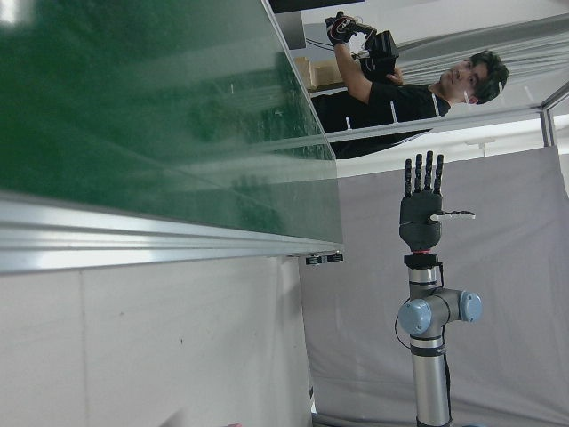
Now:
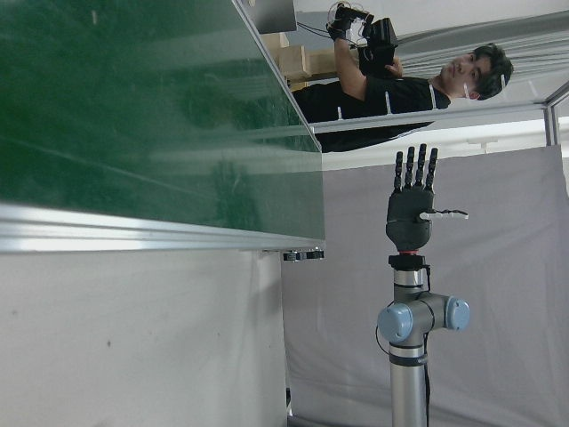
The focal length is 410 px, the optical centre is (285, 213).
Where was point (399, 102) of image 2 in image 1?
[402, 108]
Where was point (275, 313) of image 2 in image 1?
[297, 315]
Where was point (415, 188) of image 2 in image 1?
[424, 192]
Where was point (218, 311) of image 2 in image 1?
[254, 313]
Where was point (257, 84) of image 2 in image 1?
[300, 112]
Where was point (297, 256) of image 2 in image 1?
[319, 260]
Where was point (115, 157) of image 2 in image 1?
[249, 190]
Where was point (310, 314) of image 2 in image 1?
[329, 314]
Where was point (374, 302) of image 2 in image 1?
[390, 301]
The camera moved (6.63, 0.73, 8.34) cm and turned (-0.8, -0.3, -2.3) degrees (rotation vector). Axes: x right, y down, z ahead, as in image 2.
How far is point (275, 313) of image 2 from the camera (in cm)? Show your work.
Same point in image 1: (297, 315)
Lens distortion: small
Corrected for the turn = (297, 315) rotated by (0.8, 0.3, 2.3) degrees = (295, 309)
Parallax in x = 295 − 275 = 20 px
Pixels from centre = 295 − 285 = 10 px
Depth = (focal length × move right − pixels from centre × move ahead) / parallax = (410 × 6.63 − 10 × 8.34) / 20 = (2718.3 − 83.4) / 20 = 2634.9 / 20 = 131.7 cm
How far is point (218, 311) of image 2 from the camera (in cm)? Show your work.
Same point in image 1: (254, 313)
Lens distortion: small
Corrected for the turn = (254, 313) rotated by (0.8, 0.3, 2.3) degrees = (252, 306)
Parallax in x = 252 − 218 = 34 px
Pixels from centre = 252 − 285 = -33 px
Depth = (focal length × move right − pixels from centre × move ahead) / parallax = (410 × 6.63 − (-33) × 8.34) / 34 = (2718.3 − (-275.22)) / 34 = 2993.52 / 34 = 88.0 cm
